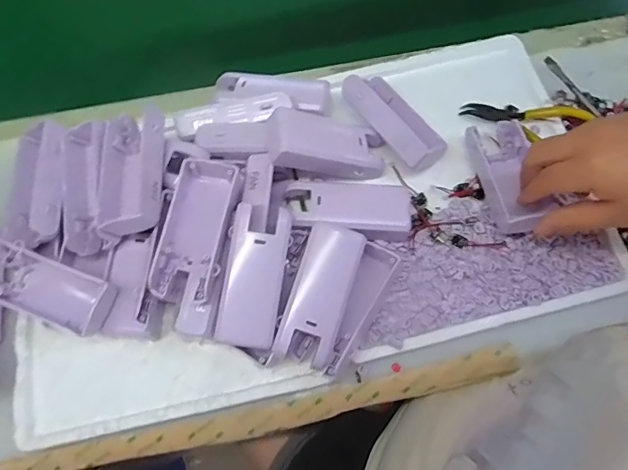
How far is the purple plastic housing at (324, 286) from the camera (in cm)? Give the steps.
Opposite edges: (327, 223), (282, 358)
Real size ≈ 10.9 cm
Size in the image = √((327 − 282)² + (358 − 223)²) = 142 px
Focal length ≈ 470 px
Distance from the camera = focal length × real size / size in the image = 470 × 10.9 / 142 = 36.1 cm
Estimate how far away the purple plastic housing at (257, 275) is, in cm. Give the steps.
Opposite edges: (279, 207), (255, 348)
Real size ≈ 10.9 cm
Size in the image = √((279 − 255)² + (348 − 207)²) = 143 px
Distance from the camera = focal length × real size / size in the image = 470 × 10.9 / 143 = 35.8 cm
